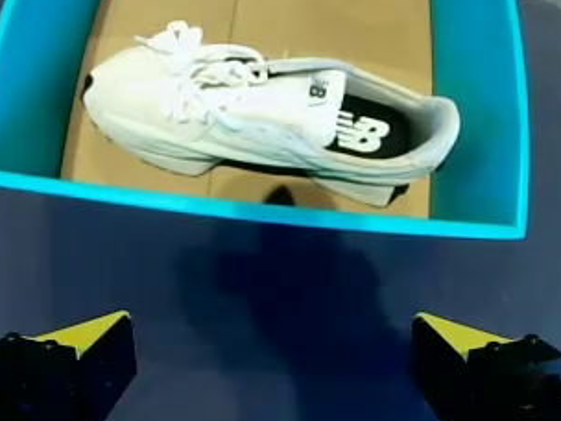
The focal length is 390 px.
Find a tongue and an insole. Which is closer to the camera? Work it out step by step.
Tongue: pixel (303, 102), depth ≈ 24.2 cm
Insole: pixel (371, 130), depth ≈ 31.0 cm
Depths: 24.2 < 31.0
Closer to the camera: tongue
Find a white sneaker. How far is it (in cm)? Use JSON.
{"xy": [187, 104], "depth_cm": 25.9}
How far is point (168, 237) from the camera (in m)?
0.336
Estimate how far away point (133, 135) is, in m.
0.280
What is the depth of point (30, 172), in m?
0.271
